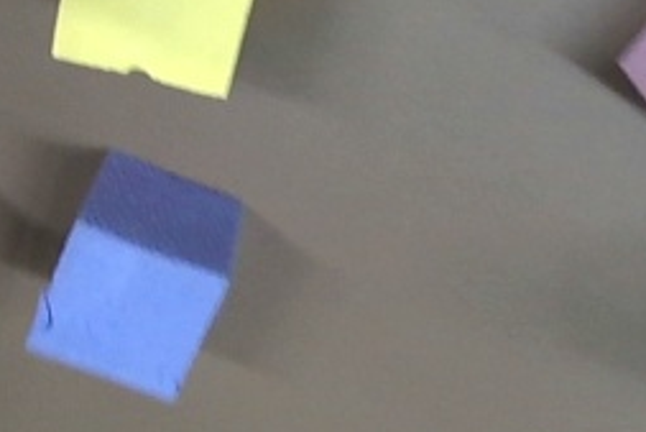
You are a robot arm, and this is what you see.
What does the purple block near column 141, row 274 measure across?
A. 4 cm B. 6 cm
Answer: B. 6 cm
